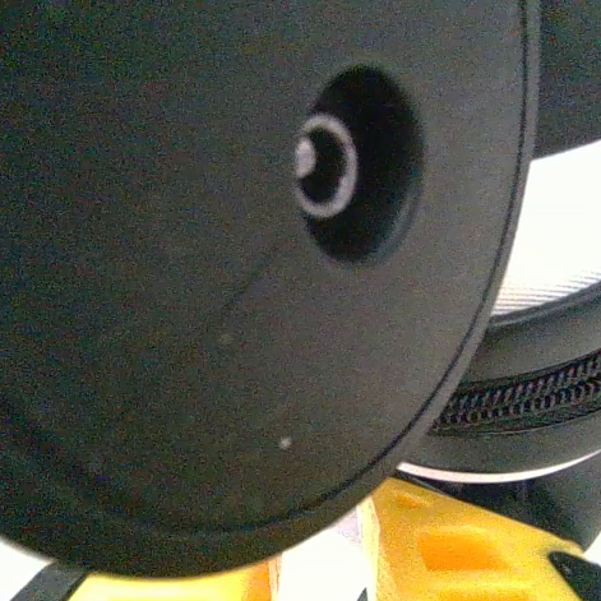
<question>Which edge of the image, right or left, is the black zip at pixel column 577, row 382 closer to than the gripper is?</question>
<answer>right</answer>
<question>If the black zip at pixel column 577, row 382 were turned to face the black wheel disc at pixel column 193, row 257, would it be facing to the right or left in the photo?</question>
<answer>left</answer>
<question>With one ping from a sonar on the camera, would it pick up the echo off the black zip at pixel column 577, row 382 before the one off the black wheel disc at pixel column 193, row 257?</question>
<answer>no</answer>
